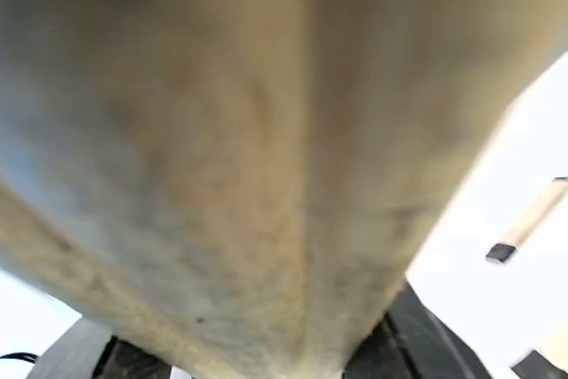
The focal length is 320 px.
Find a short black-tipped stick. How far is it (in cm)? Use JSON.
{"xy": [530, 221], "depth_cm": 39.4}
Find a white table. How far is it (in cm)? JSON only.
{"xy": [464, 304], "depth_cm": 39.0}
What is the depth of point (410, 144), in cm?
3.8
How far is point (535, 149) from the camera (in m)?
0.481
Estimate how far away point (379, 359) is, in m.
0.064
